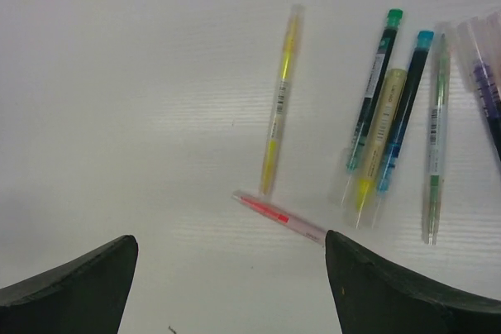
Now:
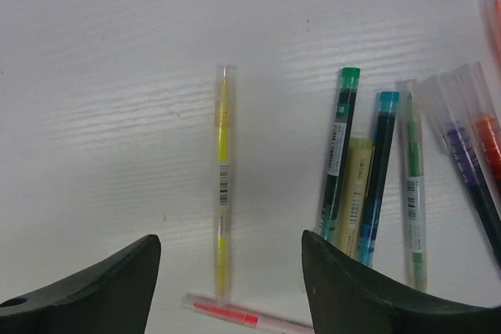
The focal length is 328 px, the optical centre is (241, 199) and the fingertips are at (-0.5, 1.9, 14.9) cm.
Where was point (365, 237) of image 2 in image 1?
[389, 154]
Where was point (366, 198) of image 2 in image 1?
[394, 120]
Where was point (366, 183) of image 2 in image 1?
[395, 107]
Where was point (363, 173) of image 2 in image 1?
[393, 97]
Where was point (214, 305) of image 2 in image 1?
[256, 201]
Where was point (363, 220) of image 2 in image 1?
[388, 139]
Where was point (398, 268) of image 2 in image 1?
[416, 187]
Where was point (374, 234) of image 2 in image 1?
[396, 152]
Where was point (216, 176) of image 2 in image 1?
[277, 89]
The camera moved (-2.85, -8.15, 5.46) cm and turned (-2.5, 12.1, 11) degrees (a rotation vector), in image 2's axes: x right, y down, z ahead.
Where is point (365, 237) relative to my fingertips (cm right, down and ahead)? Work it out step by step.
Same point in image 1: (389, 154)
Lens distortion: small
With the camera's turn undone = (389, 154) rotated by (2.5, -12.1, -11) degrees = (301, 123)
Disparity in y = 123 − 237 = -114 px
Pixels from centre = 123 − 199 = -76 px
Depth = (focal length × move down − pixels from centre × move ahead) / disparity = (328 × (-8.15) − (-76) × 5.46) / (-114) = (-2673.2 − (-414.96)) / (-114) = -2258.24 / (-114) = 19.8 cm
Right of the camera = (x − centre x) × depth / focal length = (365 − 241) × 19.8 / 328 = 7.5 cm
Down from the camera = (y − centre y) × depth / focal length = (237 − 199) × 19.8 / 328 = 2.3 cm
Offset = (right, down, depth) − fingertips = (7.5, 2.3, 19.8) − (-0.5, 1.9, 14.9) = (8.0, 0.4, 4.9) cm
Between the fingers? no
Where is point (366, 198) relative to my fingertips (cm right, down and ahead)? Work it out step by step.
Same point in image 1: (394, 120)
Lens distortion: small
With the camera's turn undone = (394, 120) rotated by (2.5, -12.1, -11) degrees = (300, 91)
Disparity in y = 91 − 198 = -107 px
Pixels from centre = 91 − 199 = -108 px
Depth = (focal length × move down − pixels from centre × move ahead) / disparity = (328 × (-8.15) − (-108) × 5.46) / (-107) = (-2673.2 − (-589.68)) / (-107) = -2083.52 / (-107) = 19.5 cm
Right of the camera = (x − centre x) × depth / focal length = (366 − 241) × 19.5 / 328 = 7.4 cm
Down from the camera = (y − centre y) × depth / focal length = (198 − 199) × 19.5 / 328 = -0.1 cm
Offset = (right, down, depth) − fingertips = (7.4, -0.1, 19.5) − (-0.5, 1.9, 14.9) = (7.9, -2.0, 4.6) cm
Between the fingers? no
